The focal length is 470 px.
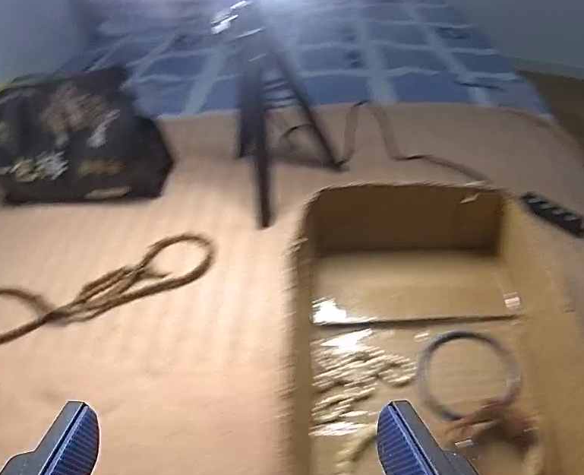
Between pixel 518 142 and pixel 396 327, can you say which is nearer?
pixel 396 327

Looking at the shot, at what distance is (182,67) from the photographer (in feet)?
2.713

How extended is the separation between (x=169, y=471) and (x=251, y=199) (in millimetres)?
281

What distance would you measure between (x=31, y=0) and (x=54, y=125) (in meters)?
0.709

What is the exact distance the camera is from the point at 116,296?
0.370 m

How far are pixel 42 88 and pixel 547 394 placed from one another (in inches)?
20.67

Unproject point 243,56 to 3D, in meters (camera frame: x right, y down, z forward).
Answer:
(-0.040, -0.163, 0.396)

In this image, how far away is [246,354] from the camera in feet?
1.062

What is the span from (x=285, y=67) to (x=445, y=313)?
0.258 m

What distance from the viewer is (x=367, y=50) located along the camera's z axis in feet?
2.702

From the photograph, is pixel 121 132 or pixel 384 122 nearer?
pixel 121 132

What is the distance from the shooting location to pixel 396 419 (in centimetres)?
10.2

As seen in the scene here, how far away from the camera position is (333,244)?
1.257 ft

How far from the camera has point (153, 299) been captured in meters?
0.371

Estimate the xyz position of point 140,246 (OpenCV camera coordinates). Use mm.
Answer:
(-143, 7, 426)

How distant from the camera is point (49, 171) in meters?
0.476

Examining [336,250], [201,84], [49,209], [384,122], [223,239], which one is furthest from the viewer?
[201,84]

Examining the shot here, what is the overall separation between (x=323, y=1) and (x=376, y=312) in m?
0.971

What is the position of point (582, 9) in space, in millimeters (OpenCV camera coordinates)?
(1103, -871, 1352)

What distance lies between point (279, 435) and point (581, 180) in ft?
1.445

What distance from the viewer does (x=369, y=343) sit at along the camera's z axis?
1.036ft

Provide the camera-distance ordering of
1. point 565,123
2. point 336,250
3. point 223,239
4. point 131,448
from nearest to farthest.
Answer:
point 131,448 < point 336,250 < point 223,239 < point 565,123
